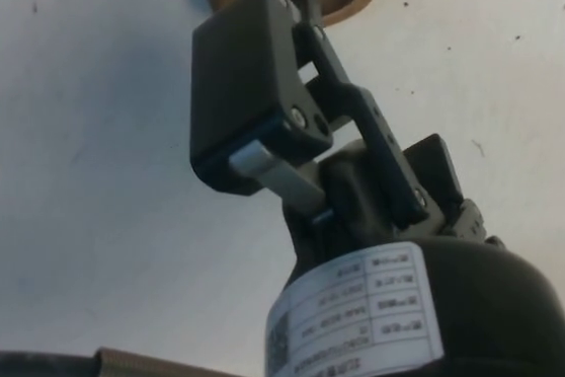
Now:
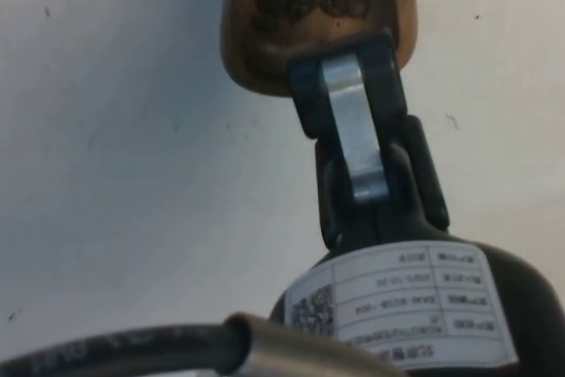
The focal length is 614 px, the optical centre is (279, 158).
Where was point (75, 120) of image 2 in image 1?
[61, 132]
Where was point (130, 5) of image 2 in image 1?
[134, 5]
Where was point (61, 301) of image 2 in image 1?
[33, 330]
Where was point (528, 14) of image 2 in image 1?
out of view
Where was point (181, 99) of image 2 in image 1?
[185, 113]
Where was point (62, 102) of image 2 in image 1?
[47, 112]
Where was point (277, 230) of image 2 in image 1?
[280, 258]
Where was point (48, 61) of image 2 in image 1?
[34, 64]
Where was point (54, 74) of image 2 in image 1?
[40, 79]
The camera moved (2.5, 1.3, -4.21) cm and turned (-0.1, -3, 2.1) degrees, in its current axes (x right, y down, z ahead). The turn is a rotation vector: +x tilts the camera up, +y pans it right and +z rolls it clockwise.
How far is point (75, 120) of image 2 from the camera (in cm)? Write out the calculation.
Match in image 1: (61, 132)
Lens distortion: small
Without the rotation = (61, 132) rotated by (0.1, 3, -2.1) degrees = (96, 139)
Disparity in x = 96 - 75 = 21 px
Pixels from centre = 96 - 279 = -183 px
Depth = (focal length × move right - pixels from centre × move ahead) / disparity = (614 × 2.5 - (-183) × (-4.21)) / 21 = (1535 - 770.43) / 21 = 764.57 / 21 = 36.4 cm
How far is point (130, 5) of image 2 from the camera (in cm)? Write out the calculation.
Match in image 1: (134, 5)
Lens distortion: small
Without the rotation = (134, 5) rotated by (0.1, 3, -2.1) degrees = (162, 10)
Disparity in x = 162 - 130 = 32 px
Pixels from centre = 162 - 279 = -117 px
Depth = (focal length × move right - pixels from centre × move ahead) / disparity = (614 × 2.5 - (-117) × (-4.21)) / 32 = (1535 - 492.57) / 32 = 1042.43 / 32 = 32.6 cm
